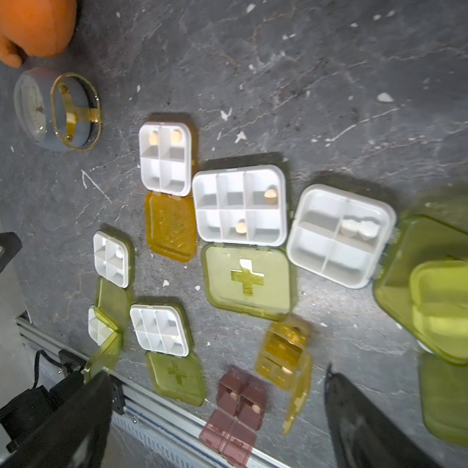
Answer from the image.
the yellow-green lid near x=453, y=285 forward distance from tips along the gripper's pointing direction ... 8.2 centimetres
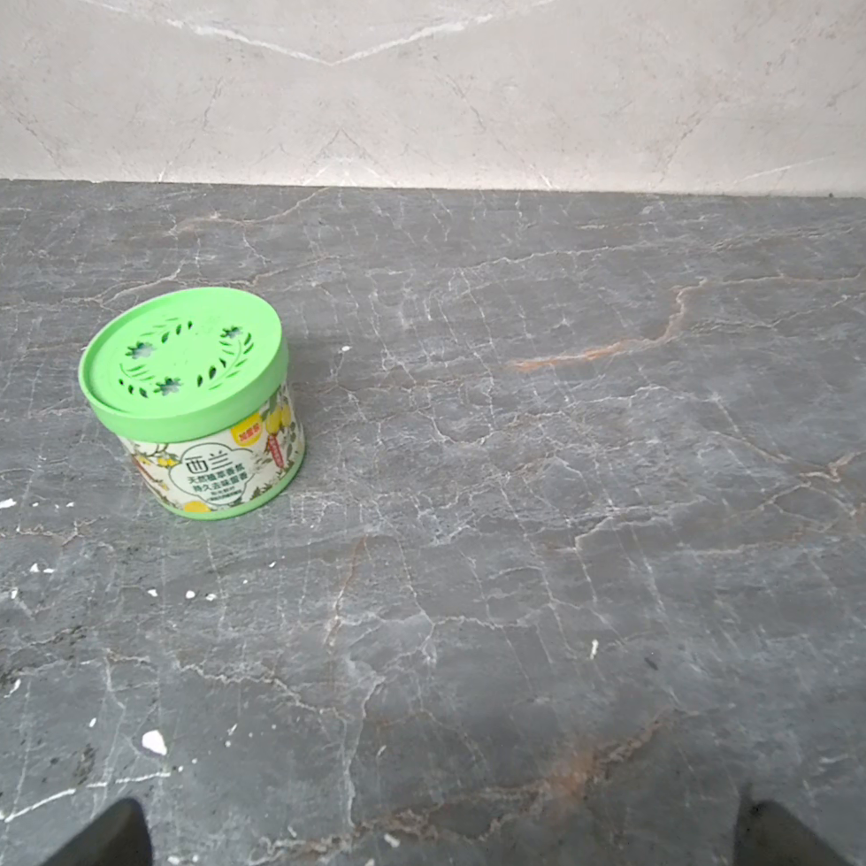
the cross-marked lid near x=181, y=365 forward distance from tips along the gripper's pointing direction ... 13.6 centimetres
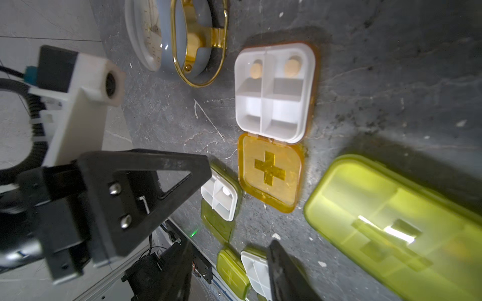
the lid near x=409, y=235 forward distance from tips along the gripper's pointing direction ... 0.8 centimetres
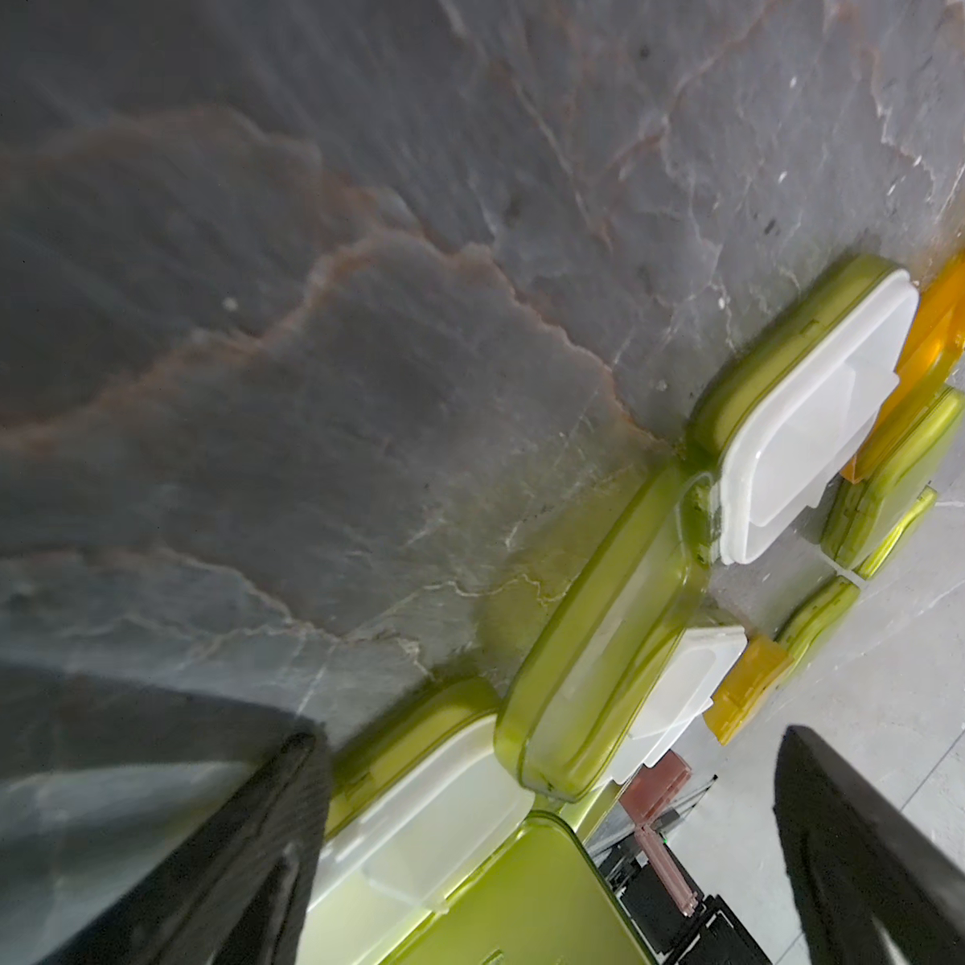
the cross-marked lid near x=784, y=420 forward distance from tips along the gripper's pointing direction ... 4.4 centimetres
